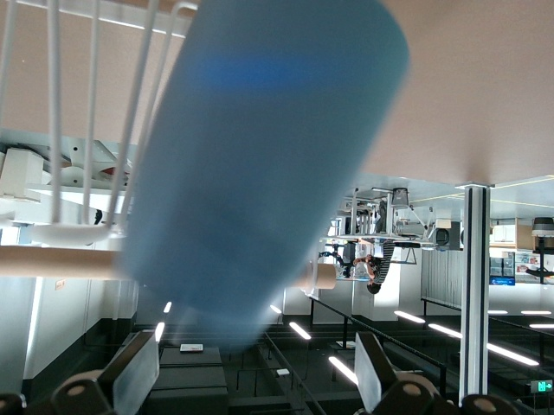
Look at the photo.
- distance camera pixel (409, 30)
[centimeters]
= 22.7
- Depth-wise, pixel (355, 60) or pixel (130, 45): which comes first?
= pixel (355, 60)
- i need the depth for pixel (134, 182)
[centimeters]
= 12.8
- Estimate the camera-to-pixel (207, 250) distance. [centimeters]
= 10.9
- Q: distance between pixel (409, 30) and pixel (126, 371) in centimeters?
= 25.5
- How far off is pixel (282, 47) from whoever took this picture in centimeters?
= 10.7
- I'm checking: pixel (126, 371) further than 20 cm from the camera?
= No
